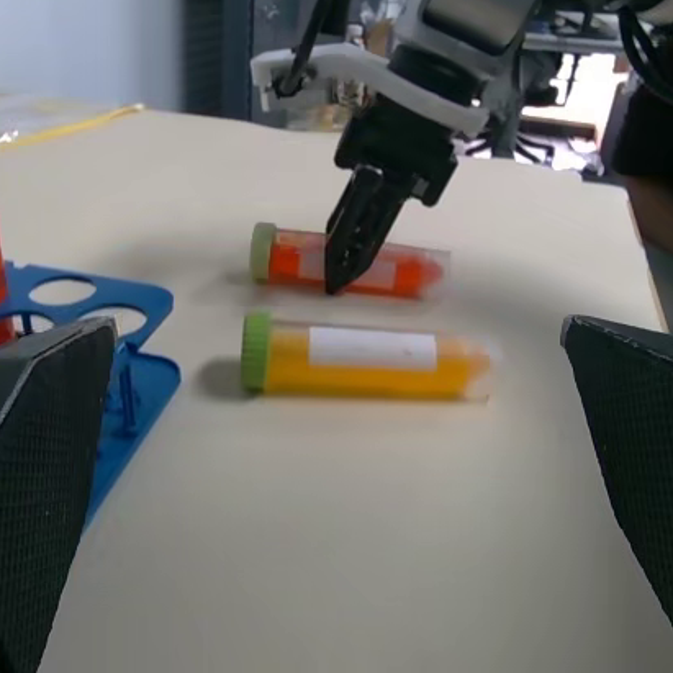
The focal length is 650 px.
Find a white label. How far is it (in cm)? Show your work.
Location: (333, 346)
Endpoints: (311, 346), (437, 352)
Span in pixels = √((437 - 311)² + (352 - 346)²) = 126 px
Physical span ≈ 5.6 cm
Distance = focal length · physical span / span in pixels = 650 · 5.6 / 126 = 28.9 cm
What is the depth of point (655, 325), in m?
0.36
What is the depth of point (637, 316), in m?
0.37
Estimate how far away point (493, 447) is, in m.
0.26
